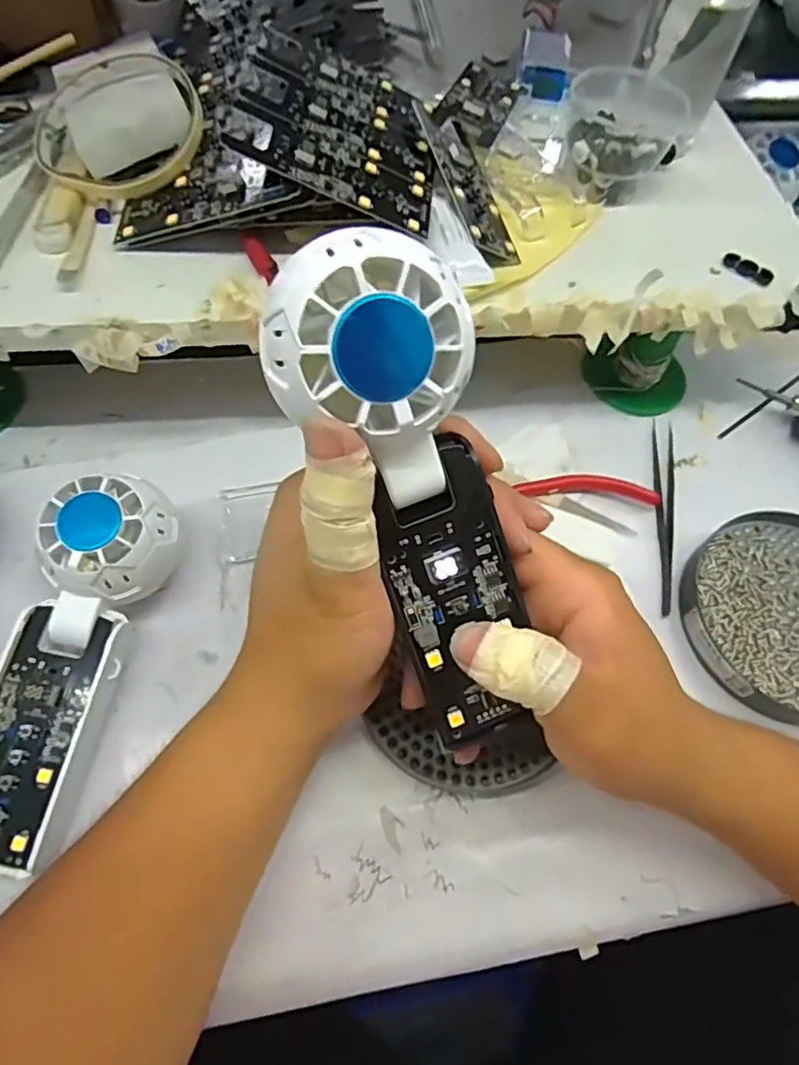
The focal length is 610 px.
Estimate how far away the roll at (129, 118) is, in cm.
31.7
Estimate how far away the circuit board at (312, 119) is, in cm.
30.8
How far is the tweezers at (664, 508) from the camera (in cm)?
36.3
